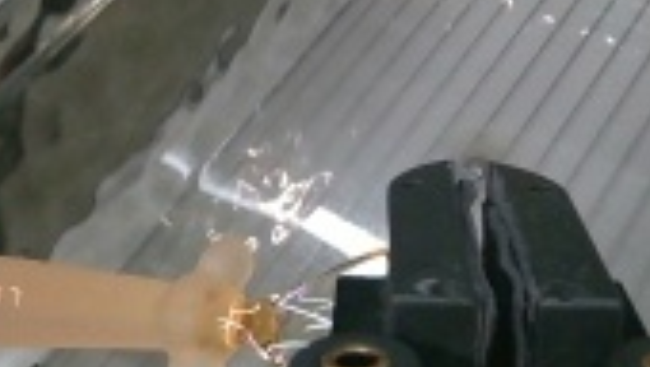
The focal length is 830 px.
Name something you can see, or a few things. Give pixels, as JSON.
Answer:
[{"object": "pale orange plastic utensil", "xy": [93, 303]}]

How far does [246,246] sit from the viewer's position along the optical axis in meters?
0.24

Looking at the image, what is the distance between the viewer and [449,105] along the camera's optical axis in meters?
0.26

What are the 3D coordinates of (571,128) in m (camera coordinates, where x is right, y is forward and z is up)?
(0.073, 0.242, 0.016)

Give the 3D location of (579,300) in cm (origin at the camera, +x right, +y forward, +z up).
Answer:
(2.3, 7.3, -1.0)

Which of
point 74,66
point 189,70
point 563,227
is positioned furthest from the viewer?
point 189,70

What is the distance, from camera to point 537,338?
74 mm

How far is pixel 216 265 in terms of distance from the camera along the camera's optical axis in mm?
238

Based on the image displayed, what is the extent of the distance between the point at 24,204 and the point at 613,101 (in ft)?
0.55

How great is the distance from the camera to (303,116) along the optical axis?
26.7cm

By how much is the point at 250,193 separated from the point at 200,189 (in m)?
0.02

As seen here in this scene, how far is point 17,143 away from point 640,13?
188mm

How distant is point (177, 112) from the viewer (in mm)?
247

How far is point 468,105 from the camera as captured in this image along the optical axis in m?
0.26

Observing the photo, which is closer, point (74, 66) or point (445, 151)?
point (74, 66)

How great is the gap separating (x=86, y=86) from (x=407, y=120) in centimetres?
9.6

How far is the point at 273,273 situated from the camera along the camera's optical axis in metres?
0.24

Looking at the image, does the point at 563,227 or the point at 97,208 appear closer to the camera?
the point at 563,227
